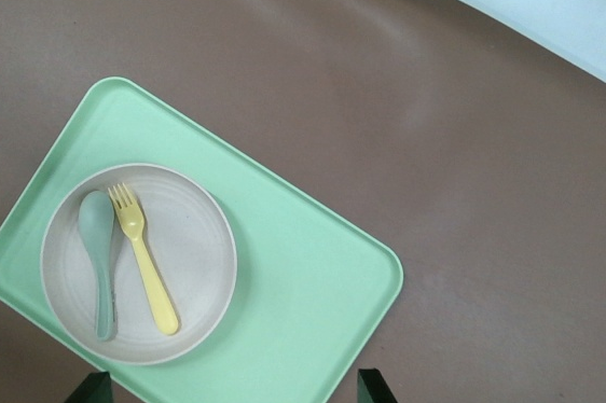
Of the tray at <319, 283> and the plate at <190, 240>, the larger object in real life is the tray.
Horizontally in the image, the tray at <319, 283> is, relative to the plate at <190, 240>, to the right.
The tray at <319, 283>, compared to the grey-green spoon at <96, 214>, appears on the right side in the image.
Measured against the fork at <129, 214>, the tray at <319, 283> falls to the right in the image.
